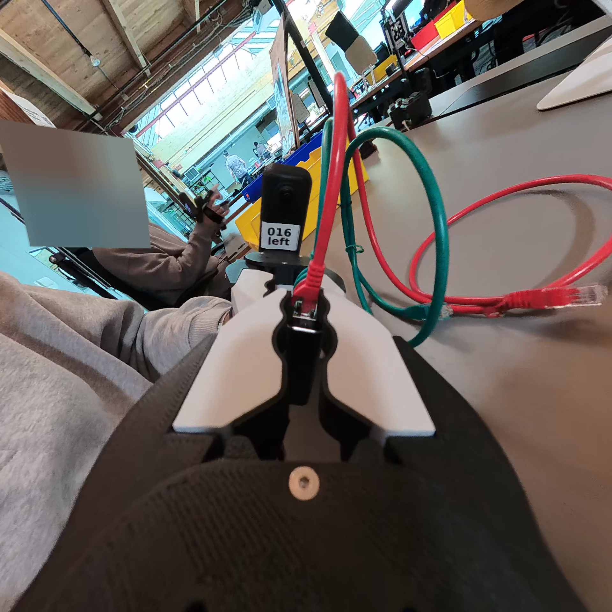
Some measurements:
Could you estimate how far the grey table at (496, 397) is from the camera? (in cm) The distance between the camera and the grey table at (496, 397) comes out to 14.7 cm.
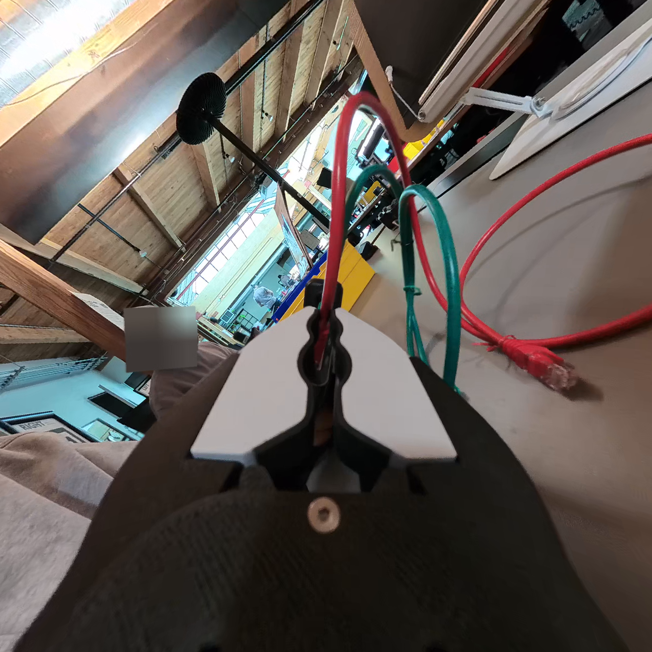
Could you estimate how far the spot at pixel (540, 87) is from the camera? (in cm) The distance between the camera and the spot at pixel (540, 87) comes out to 156.3 cm.
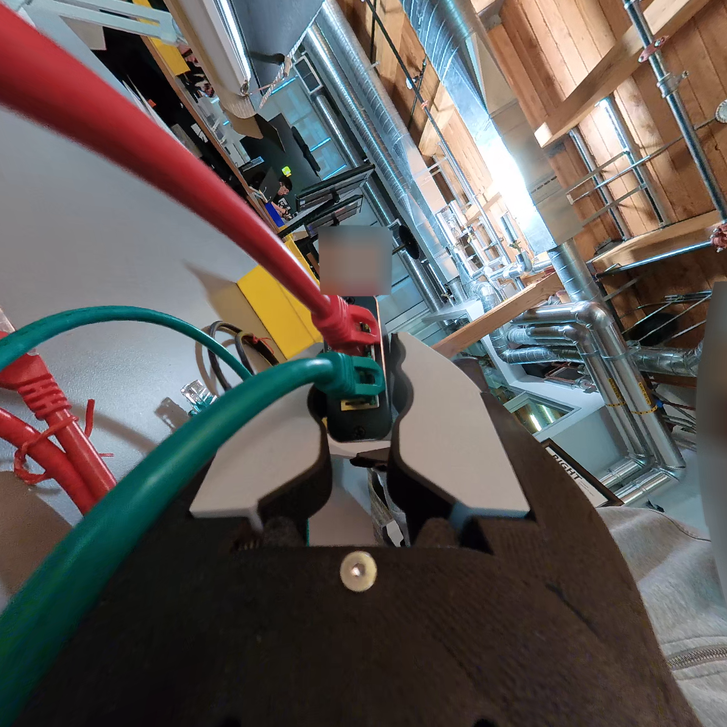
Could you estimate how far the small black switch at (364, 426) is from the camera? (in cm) The distance between the camera and the small black switch at (364, 426) comes out to 10.8 cm.
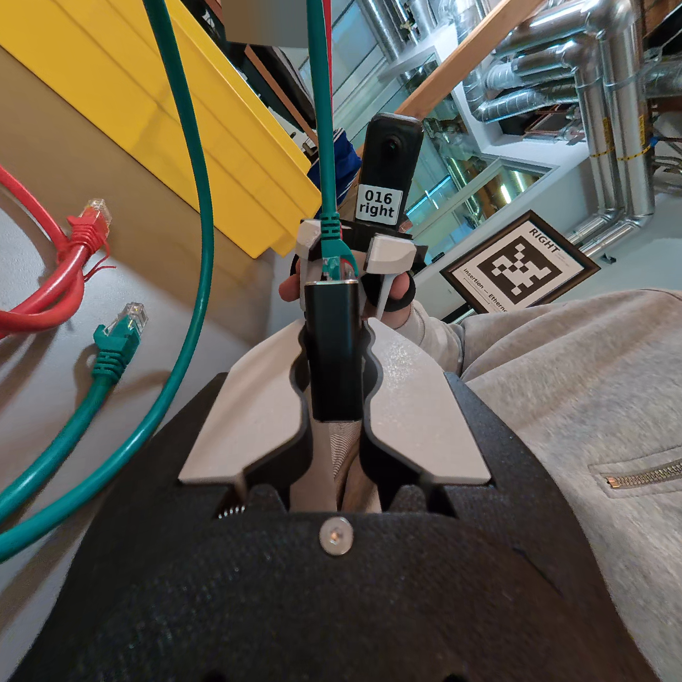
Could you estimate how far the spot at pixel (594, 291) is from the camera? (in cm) The distance between the camera and the spot at pixel (594, 291) comes out to 245.9 cm.
